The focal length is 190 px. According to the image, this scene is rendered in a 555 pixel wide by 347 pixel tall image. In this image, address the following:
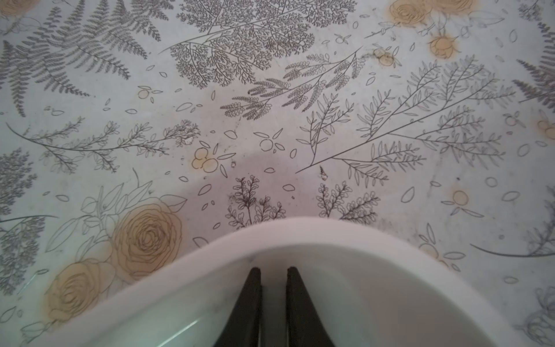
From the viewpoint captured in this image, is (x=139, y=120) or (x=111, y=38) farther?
(x=111, y=38)

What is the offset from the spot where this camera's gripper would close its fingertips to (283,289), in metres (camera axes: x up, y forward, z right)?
(-0.007, 0.004, 0.006)

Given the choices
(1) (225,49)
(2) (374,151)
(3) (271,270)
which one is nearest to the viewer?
(3) (271,270)

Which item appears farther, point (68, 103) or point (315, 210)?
point (68, 103)

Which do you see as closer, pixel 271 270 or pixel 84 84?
pixel 271 270

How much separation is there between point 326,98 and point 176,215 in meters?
0.118

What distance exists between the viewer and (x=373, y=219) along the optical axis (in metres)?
0.108

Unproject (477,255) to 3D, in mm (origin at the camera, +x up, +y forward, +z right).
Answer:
(-42, 101, 105)

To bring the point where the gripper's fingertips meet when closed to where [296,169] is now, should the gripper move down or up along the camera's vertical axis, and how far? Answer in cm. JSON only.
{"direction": "up", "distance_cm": 5.0}

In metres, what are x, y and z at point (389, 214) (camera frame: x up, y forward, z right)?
(-0.024, 0.109, 0.065)

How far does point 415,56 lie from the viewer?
142mm

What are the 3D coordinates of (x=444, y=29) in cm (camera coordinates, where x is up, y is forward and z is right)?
(10.0, 14.9, 13.1)

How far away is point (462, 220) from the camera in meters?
0.107

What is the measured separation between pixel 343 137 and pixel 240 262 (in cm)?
9.2

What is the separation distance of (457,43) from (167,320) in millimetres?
252

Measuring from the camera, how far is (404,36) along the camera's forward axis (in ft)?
0.486

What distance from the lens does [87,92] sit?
0.138 m

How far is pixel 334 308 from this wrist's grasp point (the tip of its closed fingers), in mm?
34

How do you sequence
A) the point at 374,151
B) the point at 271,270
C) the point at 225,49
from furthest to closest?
the point at 225,49
the point at 374,151
the point at 271,270

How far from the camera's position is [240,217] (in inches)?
4.37

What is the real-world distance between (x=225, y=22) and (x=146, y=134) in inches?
4.07

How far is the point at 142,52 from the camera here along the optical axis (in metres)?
0.148

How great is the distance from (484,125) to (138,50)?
248mm

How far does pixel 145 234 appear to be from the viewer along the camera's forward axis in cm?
10.9

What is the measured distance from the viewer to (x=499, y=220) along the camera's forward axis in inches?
4.19

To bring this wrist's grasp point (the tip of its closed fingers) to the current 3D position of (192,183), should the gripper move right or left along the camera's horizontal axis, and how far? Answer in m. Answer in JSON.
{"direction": "left", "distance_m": 0.048}
